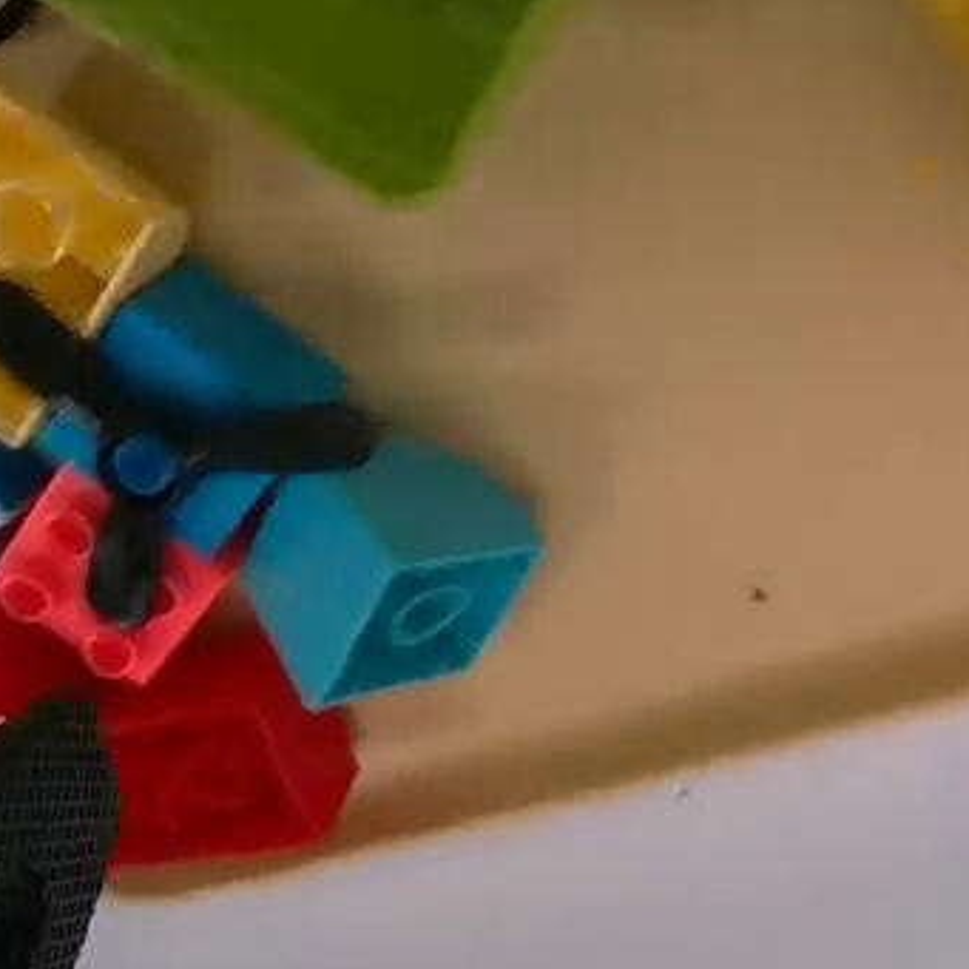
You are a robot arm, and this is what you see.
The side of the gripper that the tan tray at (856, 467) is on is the right.
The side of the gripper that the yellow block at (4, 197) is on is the left.
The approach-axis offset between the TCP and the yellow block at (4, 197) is 3.3 inches.
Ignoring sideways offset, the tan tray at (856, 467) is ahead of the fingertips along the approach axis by 3.4 inches.
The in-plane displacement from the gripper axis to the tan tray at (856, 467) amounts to 1.4 inches right and 1.0 inches down.
